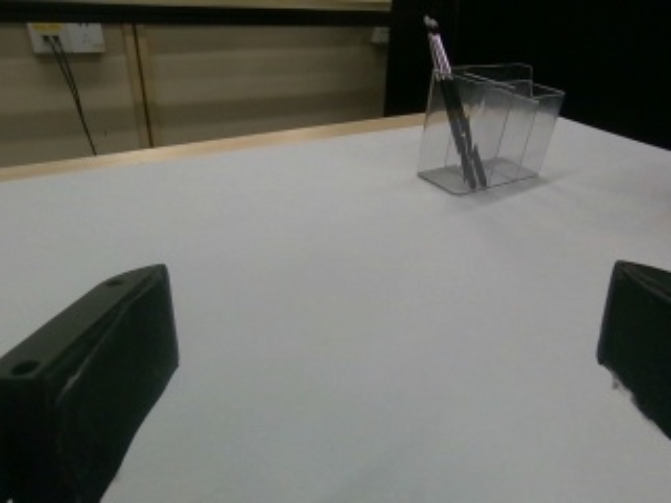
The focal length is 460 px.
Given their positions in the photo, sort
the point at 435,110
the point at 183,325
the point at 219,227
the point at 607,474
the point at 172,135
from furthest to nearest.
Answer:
the point at 172,135
the point at 435,110
the point at 219,227
the point at 183,325
the point at 607,474

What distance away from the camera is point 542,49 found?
1106 millimetres

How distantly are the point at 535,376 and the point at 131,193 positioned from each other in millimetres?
320

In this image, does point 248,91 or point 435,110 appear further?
point 248,91

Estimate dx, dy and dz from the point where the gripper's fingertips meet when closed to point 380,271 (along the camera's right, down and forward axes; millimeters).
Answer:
(19, 6, 188)

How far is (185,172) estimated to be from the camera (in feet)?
1.35

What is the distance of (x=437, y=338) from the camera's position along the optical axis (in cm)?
24.9

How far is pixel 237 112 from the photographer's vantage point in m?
1.58

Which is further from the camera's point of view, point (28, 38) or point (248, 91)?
point (248, 91)

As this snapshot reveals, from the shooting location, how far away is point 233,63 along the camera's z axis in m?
1.49

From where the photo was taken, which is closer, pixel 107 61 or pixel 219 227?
pixel 219 227

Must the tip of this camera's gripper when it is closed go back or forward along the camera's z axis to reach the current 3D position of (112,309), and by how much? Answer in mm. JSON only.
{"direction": "back", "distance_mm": 42}

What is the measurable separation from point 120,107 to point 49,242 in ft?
4.01

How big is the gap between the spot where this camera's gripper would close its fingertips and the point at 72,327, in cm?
6.8

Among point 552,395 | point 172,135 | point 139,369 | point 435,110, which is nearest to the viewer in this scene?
point 139,369

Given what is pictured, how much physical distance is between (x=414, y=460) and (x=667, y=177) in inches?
19.02

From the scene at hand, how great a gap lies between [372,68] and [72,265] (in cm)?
172.9

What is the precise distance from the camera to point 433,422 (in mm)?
202

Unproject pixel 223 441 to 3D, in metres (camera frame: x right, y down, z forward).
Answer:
(-0.046, 0.078, 0.187)

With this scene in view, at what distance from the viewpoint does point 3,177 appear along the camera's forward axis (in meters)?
0.42

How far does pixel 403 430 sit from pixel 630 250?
264 mm

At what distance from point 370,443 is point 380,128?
49.8 cm

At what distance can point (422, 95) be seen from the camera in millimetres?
1406

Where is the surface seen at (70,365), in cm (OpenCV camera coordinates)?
(-3.5, 1.5, 6.0)

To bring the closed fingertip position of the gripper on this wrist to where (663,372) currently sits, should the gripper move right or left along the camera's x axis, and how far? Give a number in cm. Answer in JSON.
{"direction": "right", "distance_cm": 4.6}

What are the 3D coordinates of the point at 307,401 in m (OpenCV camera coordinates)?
(-0.013, 0.068, 0.207)

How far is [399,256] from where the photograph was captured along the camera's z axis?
0.32 m
